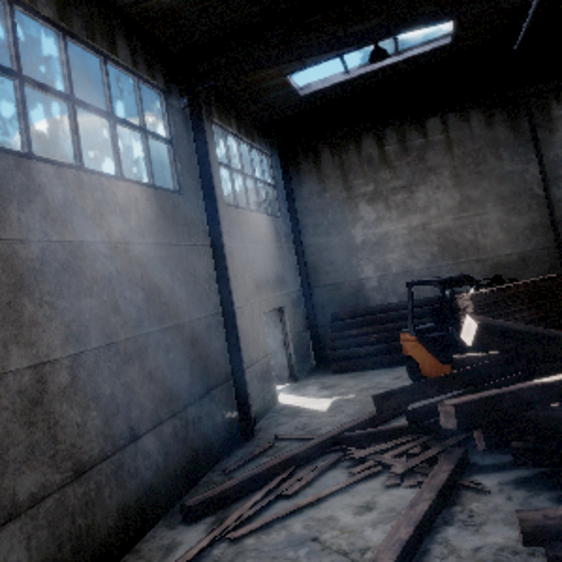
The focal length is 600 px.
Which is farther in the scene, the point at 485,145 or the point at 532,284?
the point at 485,145

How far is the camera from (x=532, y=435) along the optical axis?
7111 millimetres

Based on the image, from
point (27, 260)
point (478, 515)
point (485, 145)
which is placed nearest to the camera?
point (27, 260)

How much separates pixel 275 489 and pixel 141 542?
1.91 metres

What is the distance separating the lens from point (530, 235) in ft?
60.4

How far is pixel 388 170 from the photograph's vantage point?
761 inches

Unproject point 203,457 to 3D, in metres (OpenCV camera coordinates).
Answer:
(-1.27, 2.86, 10.35)

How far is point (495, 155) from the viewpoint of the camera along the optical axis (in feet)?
60.8

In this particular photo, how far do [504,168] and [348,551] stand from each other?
14.7 m

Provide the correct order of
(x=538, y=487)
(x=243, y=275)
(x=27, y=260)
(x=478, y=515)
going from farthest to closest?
(x=243, y=275), (x=538, y=487), (x=478, y=515), (x=27, y=260)

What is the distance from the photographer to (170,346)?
382 inches

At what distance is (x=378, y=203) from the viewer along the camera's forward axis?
63.8 ft

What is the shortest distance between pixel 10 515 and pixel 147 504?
270cm

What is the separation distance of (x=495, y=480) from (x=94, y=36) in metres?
8.33

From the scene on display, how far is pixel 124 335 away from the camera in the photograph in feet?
27.5

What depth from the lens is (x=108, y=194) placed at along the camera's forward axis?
8.45m

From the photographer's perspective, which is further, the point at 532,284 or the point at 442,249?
the point at 442,249

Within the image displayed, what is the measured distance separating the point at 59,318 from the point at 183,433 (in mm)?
3498

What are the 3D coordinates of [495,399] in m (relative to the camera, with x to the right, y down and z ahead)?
(2.30, 1.23, 6.64)

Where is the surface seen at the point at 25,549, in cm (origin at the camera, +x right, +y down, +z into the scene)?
(-242, 251, 602)

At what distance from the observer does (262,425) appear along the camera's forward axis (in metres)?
13.1

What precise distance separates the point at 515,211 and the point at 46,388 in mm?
15743

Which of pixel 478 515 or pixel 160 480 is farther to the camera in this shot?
pixel 160 480
